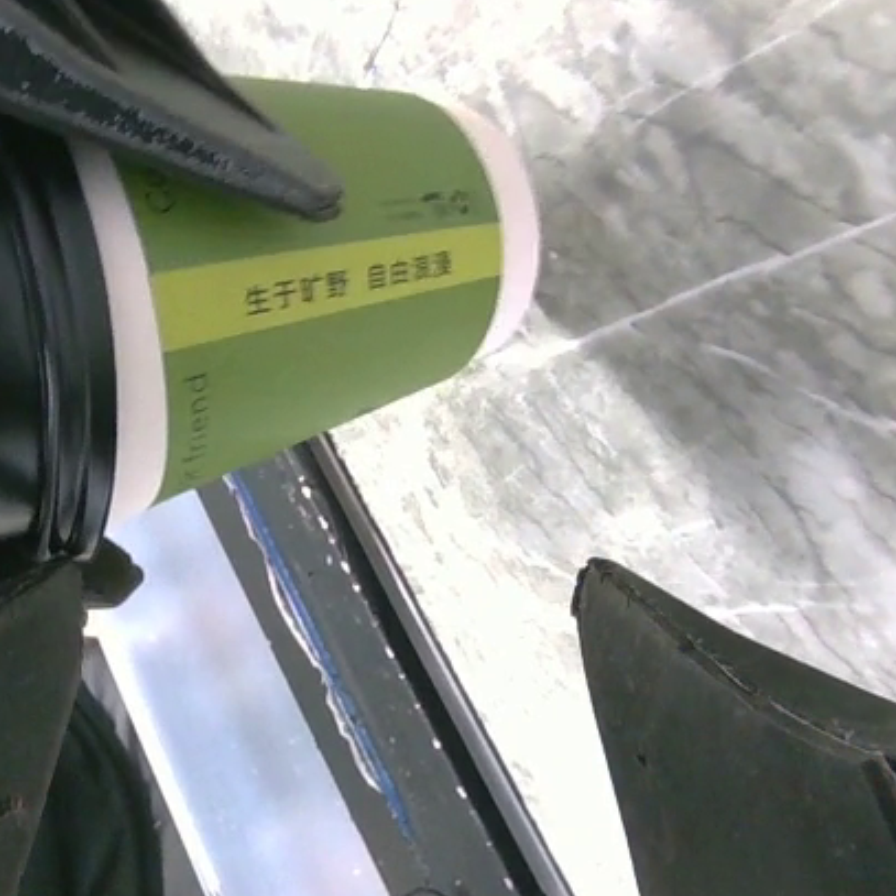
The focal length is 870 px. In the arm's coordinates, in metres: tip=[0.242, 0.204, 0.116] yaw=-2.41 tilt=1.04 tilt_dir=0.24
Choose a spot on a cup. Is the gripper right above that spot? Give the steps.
Cup: at (300, 280)
Where the gripper would land: (720, 438)
Error right in the image ≈ -0.014 m
Error up in the image ≈ 0.049 m
Image right, in the arm's axes = (cos(yaw), sin(yaw)) = (cos(-2.41), sin(-2.41)) = (-0.744, -0.668)
Image up, in the arm's axes = (-sin(yaw), cos(yaw)) = (0.668, -0.744)
Move = error right * image right + error up * image up = -0.014 * (-0.744, -0.668) + 0.049 * (0.668, -0.744) = (0.043, -0.027) m
Target = tip + move = (0.242, 0.204) + (0.043, -0.027) = (0.285, 0.177) m
Length of the move = sqrt(0.043^2 + (-0.027)^2) = 0.051 m
Lined up (within 0.02 m)? 0.051 >= 0.02, so no
